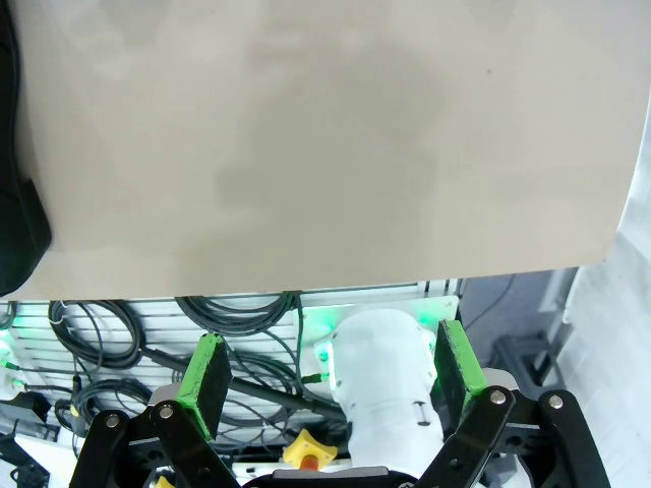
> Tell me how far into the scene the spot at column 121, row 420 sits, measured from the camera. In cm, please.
The spot at column 121, row 420 sits about 8.3 cm away.
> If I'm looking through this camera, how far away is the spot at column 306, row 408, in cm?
Estimated at 60.9 cm.
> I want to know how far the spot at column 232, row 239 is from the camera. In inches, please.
It's about 11.3 in away.
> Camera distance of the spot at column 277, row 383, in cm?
Depth: 60.5 cm.
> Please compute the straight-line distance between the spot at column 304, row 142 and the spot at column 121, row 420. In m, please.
Around 0.210 m, point to point.
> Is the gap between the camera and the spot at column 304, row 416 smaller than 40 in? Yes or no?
yes
